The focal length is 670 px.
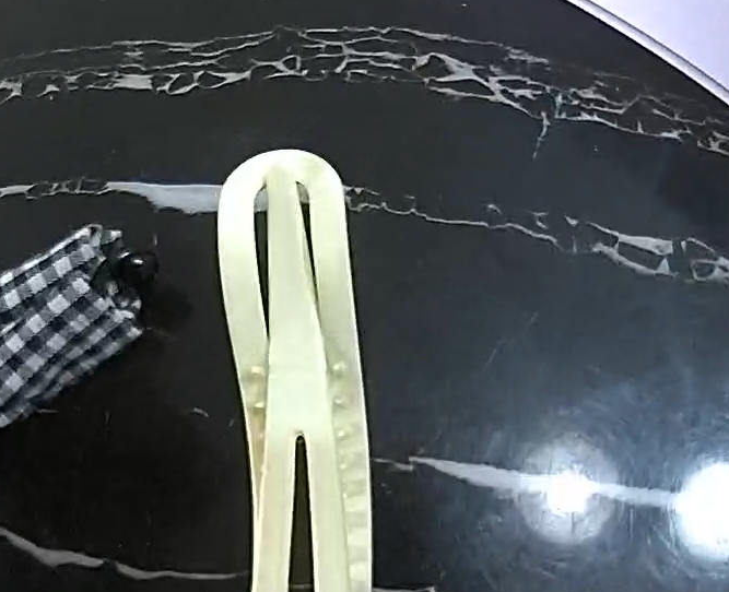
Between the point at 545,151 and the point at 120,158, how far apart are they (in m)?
0.10

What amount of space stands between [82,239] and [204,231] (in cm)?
3.0

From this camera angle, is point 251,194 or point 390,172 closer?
point 251,194

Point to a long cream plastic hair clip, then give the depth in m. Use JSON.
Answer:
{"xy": [295, 407], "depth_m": 0.106}

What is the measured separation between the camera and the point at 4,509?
128 mm

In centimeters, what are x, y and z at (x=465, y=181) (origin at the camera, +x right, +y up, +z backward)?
(2.2, 2.6, -14.9)

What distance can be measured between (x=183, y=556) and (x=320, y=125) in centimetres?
10.1

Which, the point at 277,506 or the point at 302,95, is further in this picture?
the point at 302,95

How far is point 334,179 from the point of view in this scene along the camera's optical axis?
11.2 centimetres

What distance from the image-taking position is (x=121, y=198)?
0.15m

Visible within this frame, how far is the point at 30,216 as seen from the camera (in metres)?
0.15

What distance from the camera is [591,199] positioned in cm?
14.6

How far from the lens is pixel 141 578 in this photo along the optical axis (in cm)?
12.2

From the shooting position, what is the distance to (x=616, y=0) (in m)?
0.15

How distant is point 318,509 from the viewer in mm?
105

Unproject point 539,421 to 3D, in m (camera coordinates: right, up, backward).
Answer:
(0.035, -0.024, -0.130)

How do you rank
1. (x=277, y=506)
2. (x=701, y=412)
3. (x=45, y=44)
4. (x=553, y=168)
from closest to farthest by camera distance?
(x=277, y=506) < (x=701, y=412) < (x=553, y=168) < (x=45, y=44)

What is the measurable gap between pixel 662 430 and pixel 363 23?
0.12 m
